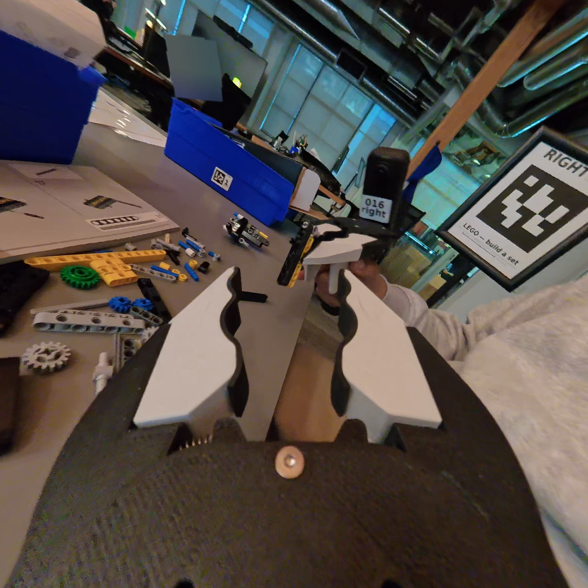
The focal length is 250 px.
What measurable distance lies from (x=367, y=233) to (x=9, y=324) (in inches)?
11.34

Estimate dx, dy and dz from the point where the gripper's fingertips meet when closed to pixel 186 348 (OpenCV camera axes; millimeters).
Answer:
(-35, 32, -72)

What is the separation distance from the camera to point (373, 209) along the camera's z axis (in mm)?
310

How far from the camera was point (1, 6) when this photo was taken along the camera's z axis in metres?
0.17

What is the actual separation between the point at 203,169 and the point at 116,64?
2.17 meters

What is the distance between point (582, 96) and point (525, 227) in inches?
124.33

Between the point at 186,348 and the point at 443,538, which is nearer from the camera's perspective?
the point at 443,538

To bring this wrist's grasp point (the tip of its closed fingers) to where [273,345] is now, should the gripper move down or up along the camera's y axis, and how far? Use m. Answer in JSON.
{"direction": "down", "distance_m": 0.066}

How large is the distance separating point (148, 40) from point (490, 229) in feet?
11.09

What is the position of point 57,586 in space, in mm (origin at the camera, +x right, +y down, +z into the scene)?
(-35, 44, 37)

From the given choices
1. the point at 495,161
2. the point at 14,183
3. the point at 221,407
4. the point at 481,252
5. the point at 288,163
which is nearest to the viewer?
the point at 221,407

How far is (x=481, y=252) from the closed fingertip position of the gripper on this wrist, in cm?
72.2

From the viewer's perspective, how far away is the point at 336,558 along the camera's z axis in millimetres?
39

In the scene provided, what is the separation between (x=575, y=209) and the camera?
0.56 metres

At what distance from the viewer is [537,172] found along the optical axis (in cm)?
59.0

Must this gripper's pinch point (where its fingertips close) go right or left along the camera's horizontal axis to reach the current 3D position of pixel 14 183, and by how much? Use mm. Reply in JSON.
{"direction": "left", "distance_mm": 238}

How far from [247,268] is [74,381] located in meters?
0.23

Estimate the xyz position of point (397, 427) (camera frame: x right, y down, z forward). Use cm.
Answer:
(2.6, 3.3, 6.2)

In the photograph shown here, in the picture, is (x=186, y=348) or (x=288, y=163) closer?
(x=186, y=348)

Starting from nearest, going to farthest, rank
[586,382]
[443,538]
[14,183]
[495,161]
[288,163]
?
[443,538] → [586,382] → [14,183] → [288,163] → [495,161]

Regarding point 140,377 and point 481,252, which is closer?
point 140,377

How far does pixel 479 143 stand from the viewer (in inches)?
165.07

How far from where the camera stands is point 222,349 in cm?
8.1

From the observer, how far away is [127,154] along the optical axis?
0.41m

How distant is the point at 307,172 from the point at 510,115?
4205 millimetres

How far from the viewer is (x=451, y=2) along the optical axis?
2871mm

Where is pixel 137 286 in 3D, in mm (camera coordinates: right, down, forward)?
(-130, -6, 205)
